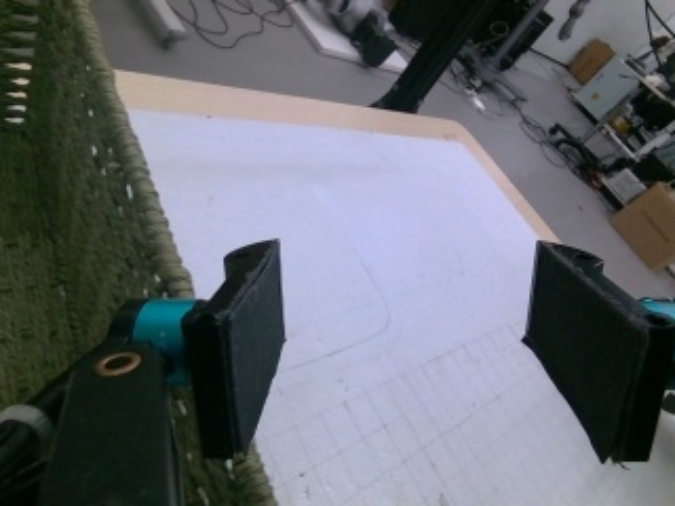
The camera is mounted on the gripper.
* **Euclidean the basket wall at (74, 211)–the surface at (323, 431):** 17.3 centimeters
* **depth to the surface at (654, 485):** 39.2 centimeters
* **camera proximity the surface at (549, 218) vs the basket wall at (74, 211):** the basket wall at (74, 211)
* **distance from the surface at (654, 485) to the surface at (397, 346):** 28.3 centimeters
* **distance camera to the surface at (104, 154):** 17.9 centimeters
* **depth to the surface at (490, 216):** 55.9 centimeters
* **the surface at (397, 346) depth from viewpoint:** 33.8 centimeters
* **the surface at (323, 431) z distance from camera:** 26.6 centimeters
